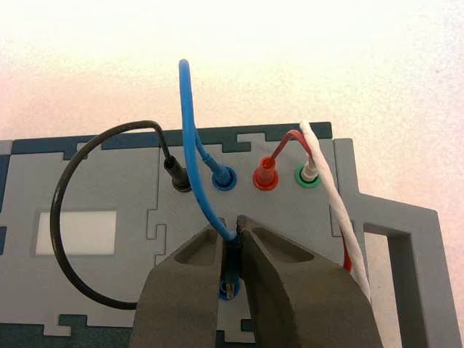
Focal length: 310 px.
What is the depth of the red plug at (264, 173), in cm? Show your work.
Physical size ≈ 1.2 cm
Edges: (253, 173), (277, 173)
Size in pixels = 277 − 253 = 24 px
Depth = focal length × physical size / size in pixels = 310 × 1.2 / 24 = 15.5 cm
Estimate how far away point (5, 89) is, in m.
0.317
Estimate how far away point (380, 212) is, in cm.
15.9
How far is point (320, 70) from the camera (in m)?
0.277
